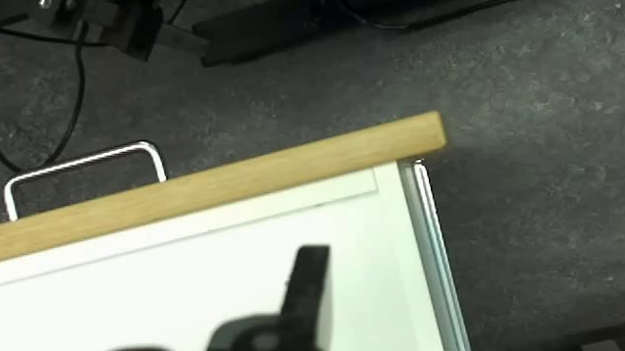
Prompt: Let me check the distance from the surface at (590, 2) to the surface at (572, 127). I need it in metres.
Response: 0.206

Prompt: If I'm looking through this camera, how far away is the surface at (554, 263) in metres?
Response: 1.160

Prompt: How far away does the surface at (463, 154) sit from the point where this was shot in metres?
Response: 1.195

